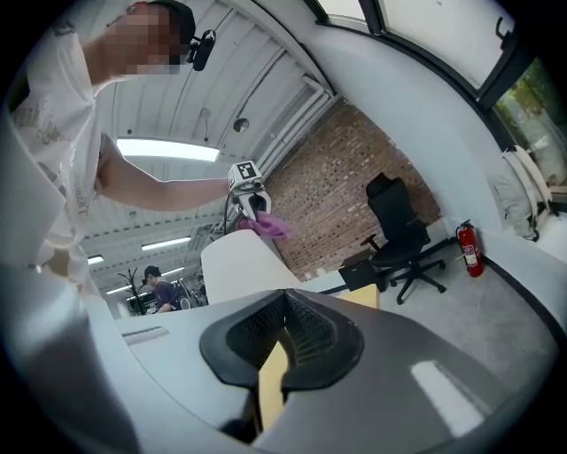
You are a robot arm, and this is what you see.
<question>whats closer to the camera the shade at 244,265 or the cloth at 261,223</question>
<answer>The shade</answer>
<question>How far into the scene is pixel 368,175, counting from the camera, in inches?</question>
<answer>62 inches</answer>
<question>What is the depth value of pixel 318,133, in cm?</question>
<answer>188 centimeters</answer>
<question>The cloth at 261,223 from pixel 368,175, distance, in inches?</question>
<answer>72 inches</answer>
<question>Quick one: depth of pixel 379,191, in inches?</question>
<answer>51 inches</answer>
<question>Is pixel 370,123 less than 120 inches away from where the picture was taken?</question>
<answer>Yes</answer>
